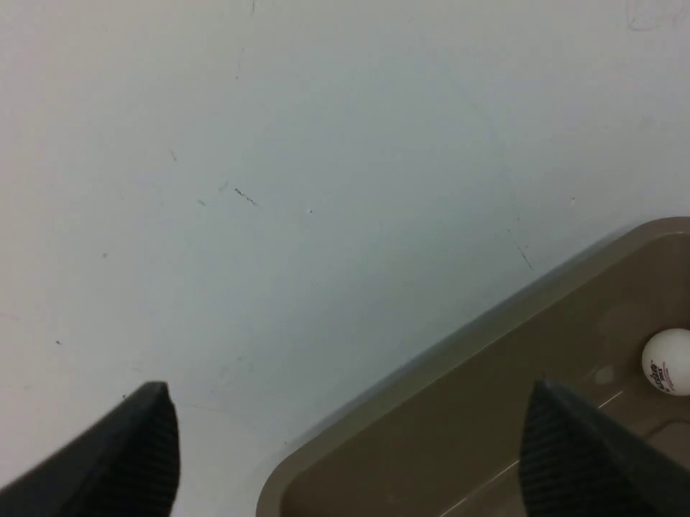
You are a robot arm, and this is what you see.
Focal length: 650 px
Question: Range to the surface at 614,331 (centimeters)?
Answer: 39.5cm.

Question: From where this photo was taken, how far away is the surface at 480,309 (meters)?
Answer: 0.405m.

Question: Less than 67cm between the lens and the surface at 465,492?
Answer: Yes.

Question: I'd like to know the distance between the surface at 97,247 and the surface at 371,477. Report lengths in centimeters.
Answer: 19.5cm.

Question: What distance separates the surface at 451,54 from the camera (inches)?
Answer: 12.2in.

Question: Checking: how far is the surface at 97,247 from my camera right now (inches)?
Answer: 11.1in.

